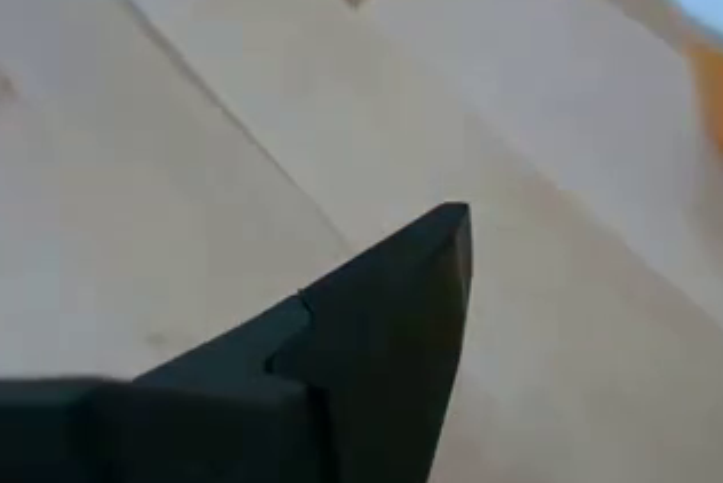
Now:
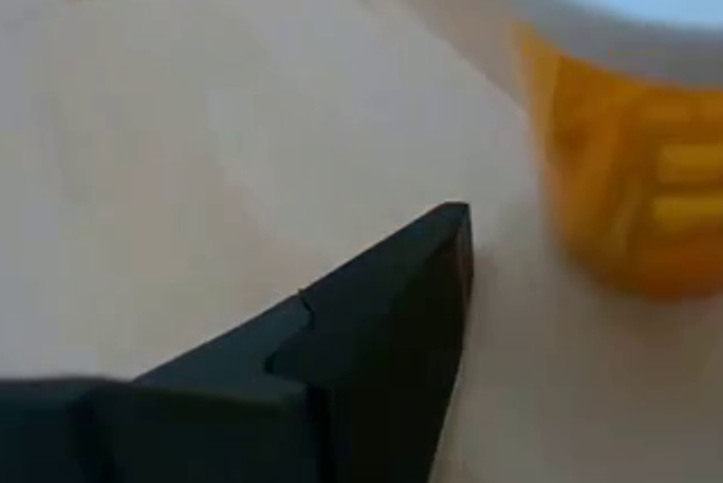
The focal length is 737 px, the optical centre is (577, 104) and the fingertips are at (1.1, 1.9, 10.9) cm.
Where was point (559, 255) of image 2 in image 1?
[716, 152]
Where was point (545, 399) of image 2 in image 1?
[718, 247]
